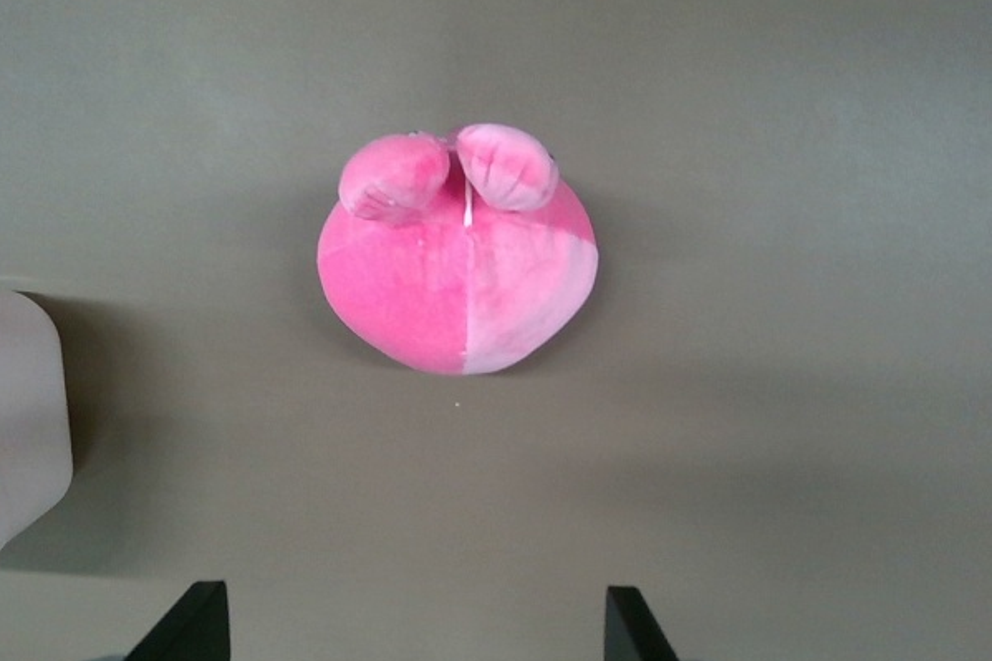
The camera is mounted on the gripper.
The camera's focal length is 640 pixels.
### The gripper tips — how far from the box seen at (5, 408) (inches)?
16.8 in

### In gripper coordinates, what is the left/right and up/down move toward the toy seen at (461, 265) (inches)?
right 0.4 in, then up 3.7 in

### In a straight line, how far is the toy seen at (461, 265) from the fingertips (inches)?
9.3 in

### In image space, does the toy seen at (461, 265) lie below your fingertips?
no

